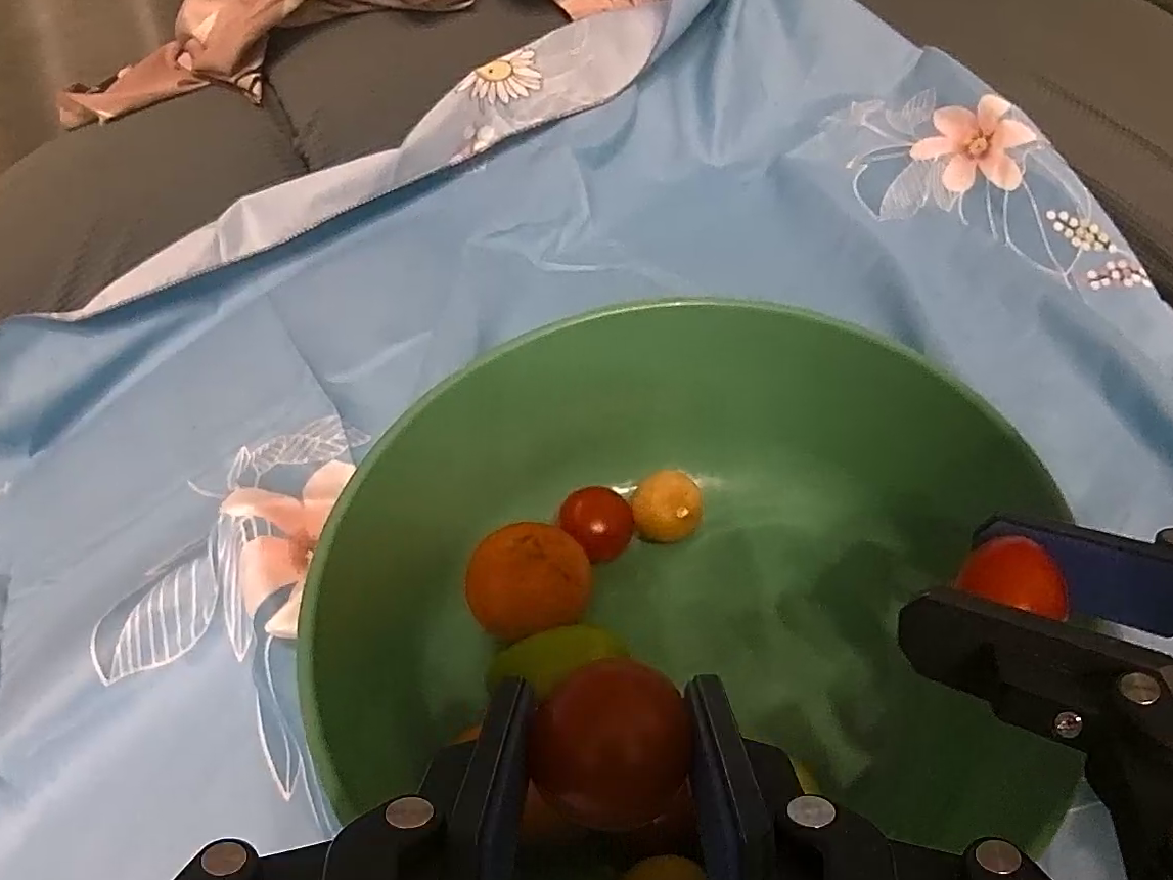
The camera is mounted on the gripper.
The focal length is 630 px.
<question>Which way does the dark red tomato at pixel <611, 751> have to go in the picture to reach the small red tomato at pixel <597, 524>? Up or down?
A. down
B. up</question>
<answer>B. up</answer>
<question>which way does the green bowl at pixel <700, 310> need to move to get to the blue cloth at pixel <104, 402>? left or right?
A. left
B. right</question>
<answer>A. left</answer>
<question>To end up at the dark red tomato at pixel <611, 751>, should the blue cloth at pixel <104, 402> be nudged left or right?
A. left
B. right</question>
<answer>B. right</answer>
